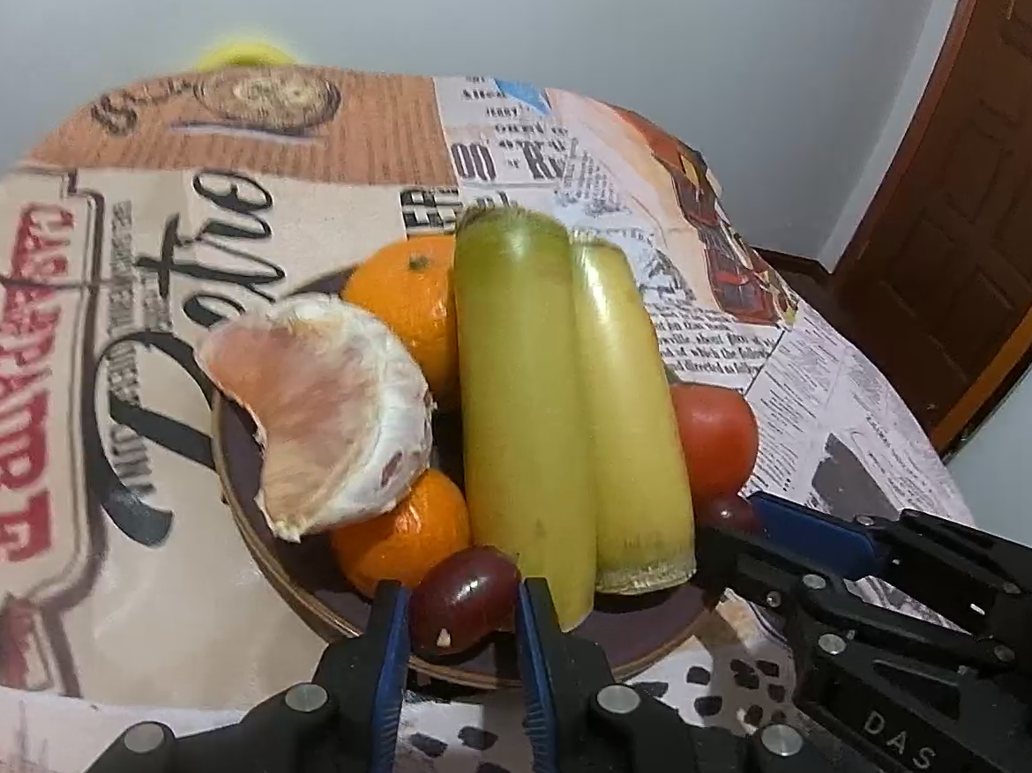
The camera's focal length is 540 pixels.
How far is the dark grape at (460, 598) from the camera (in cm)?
11.9
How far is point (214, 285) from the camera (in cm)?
23.7
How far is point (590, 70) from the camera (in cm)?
107.2
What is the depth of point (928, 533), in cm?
13.9
